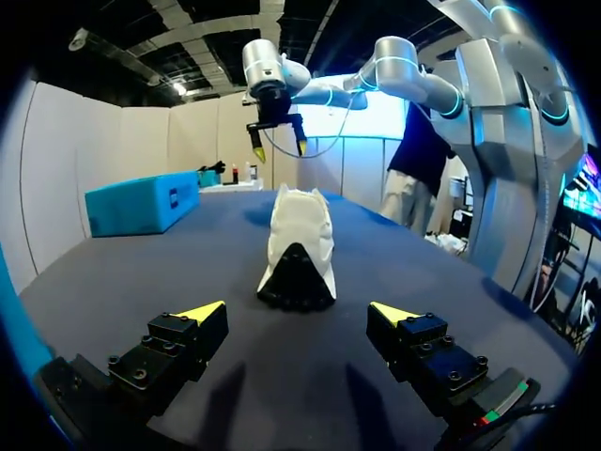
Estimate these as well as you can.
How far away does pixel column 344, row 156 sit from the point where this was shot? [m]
1.989 meters
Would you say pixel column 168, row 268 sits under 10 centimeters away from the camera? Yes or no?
no
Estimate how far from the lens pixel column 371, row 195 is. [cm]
189.4 centimeters
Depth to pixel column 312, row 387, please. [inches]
4.6 inches
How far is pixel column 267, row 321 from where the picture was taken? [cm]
18.8 centimeters
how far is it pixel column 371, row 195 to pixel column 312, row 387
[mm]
1974 millimeters
